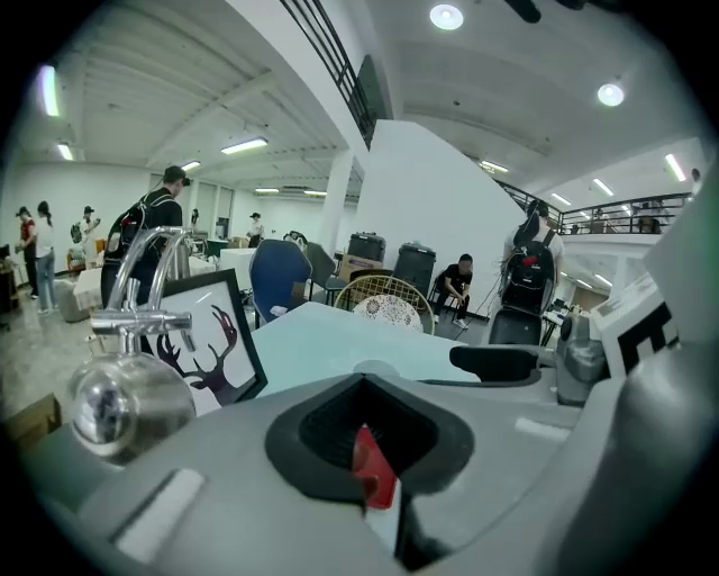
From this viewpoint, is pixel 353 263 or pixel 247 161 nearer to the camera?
pixel 353 263

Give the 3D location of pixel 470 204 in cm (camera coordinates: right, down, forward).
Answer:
(199.6, -156.8, 260.8)

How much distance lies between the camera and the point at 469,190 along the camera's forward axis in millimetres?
2560

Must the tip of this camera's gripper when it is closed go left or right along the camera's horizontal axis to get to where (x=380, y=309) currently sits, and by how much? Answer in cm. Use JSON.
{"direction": "right", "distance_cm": 10.1}

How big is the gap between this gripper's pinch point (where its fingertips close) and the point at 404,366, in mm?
306

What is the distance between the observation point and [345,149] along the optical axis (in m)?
2.175

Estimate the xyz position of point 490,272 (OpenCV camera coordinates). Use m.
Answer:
(2.423, -0.316, 2.732)

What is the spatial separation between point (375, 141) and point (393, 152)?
0.471 meters

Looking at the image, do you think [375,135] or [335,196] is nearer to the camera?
[335,196]

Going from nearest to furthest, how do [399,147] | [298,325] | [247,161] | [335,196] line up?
[298,325], [335,196], [399,147], [247,161]

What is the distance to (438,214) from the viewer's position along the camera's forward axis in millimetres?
2781

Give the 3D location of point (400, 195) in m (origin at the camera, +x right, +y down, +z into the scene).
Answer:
(0.730, -1.754, 2.871)

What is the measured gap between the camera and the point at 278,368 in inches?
11.33

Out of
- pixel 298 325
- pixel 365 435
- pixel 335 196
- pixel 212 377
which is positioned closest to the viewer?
pixel 212 377

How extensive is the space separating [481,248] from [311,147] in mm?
3716

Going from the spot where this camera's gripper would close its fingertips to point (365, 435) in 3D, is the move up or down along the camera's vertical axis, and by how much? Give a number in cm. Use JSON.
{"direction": "down", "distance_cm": 15.4}

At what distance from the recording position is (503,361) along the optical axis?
0.133 m

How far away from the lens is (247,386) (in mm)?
208

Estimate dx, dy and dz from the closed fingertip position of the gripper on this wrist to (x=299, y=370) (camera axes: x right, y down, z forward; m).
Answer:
(-0.126, 0.102, 0.187)

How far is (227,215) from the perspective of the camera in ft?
14.154

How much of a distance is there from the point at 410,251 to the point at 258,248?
2038 millimetres

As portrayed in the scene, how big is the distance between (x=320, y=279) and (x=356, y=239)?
1246 millimetres

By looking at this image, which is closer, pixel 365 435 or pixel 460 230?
pixel 365 435

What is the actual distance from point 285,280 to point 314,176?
4.286 m

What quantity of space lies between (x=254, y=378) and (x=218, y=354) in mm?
77

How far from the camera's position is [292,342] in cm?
37.2

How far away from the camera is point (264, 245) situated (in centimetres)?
97.3
